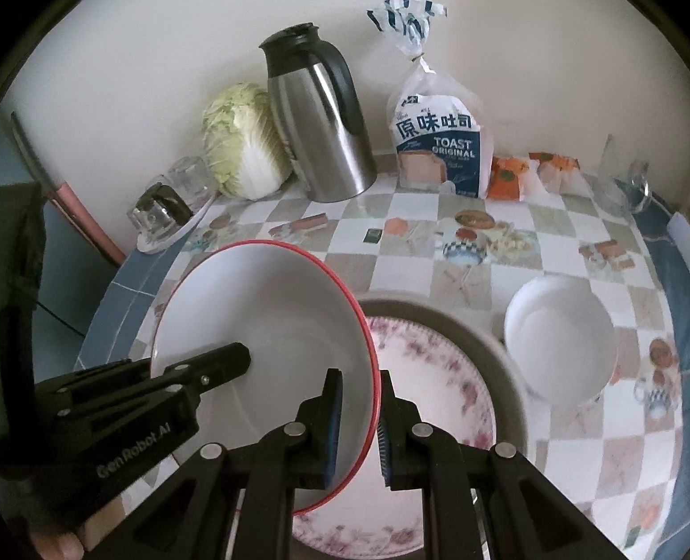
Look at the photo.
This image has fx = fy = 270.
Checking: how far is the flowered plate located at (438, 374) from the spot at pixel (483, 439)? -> Taking depth into account, the flowered plate located at (438, 374) and the spot at pixel (483, 439) are 6.2 centimetres apart.
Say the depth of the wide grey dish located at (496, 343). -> From the lens, the wide grey dish located at (496, 343) is about 16.9 centimetres away.
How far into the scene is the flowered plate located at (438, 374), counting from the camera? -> The picture puts the flowered plate located at (438, 374) at a depth of 18.7 centimetres.
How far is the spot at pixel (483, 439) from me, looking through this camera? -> The camera is separated from the spot at pixel (483, 439) by 13.8 centimetres.
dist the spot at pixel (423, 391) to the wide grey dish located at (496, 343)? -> The vector from the spot at pixel (423, 391) to the wide grey dish located at (496, 343) has a length of 6.7 centimetres.
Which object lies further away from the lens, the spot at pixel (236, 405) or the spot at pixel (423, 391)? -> When the spot at pixel (236, 405) and the spot at pixel (423, 391) are compared by camera distance, the farther is the spot at pixel (423, 391).
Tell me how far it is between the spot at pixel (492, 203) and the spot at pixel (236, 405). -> The direct distance between the spot at pixel (492, 203) and the spot at pixel (236, 405) works out to 37.6 centimetres.
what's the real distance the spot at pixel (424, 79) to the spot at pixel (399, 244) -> Measured point to point, the spot at pixel (424, 79) and the spot at pixel (399, 244) are 22.2 centimetres apart.
